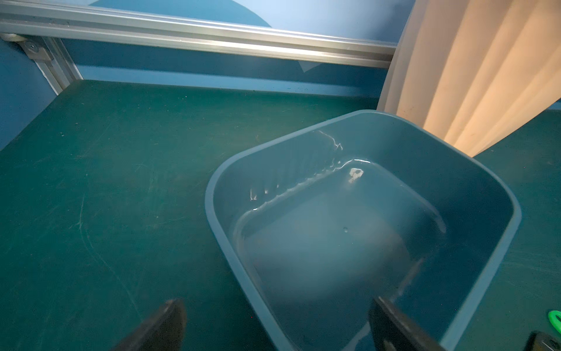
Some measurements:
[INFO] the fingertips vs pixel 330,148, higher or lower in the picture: lower
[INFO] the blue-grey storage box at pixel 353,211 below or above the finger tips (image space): above
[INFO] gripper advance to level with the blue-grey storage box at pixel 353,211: 4.4 inches
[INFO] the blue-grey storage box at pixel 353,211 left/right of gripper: right
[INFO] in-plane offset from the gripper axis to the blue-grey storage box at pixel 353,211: right: 3.2 inches, then down: 1.2 inches
